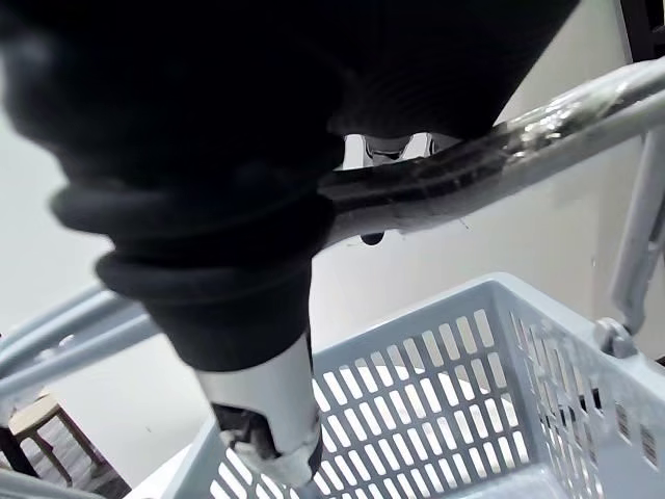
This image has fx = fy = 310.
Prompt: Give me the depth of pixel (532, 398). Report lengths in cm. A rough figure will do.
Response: 27 cm.

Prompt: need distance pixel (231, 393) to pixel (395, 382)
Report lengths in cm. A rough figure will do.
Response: 24 cm.

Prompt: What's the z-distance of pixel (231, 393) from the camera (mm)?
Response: 84 mm.

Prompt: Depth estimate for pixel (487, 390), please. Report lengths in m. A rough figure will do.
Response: 0.30 m.

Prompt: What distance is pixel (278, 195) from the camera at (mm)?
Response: 61 mm.

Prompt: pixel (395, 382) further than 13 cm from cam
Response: Yes.

